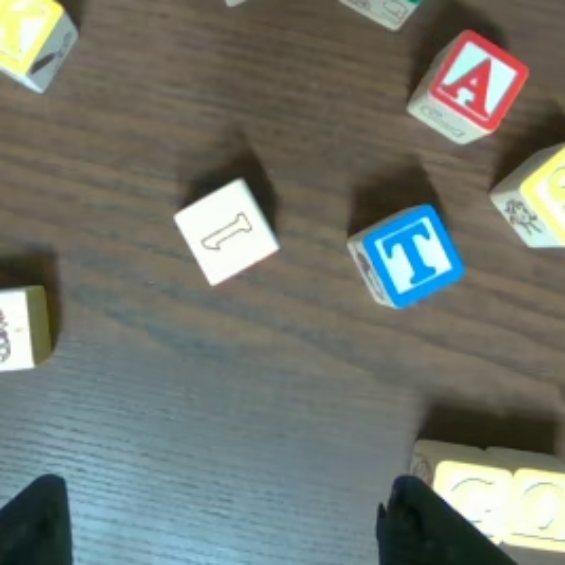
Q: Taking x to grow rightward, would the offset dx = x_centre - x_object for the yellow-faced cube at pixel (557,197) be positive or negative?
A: negative
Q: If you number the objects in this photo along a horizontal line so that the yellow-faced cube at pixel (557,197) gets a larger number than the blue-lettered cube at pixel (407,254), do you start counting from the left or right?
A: left
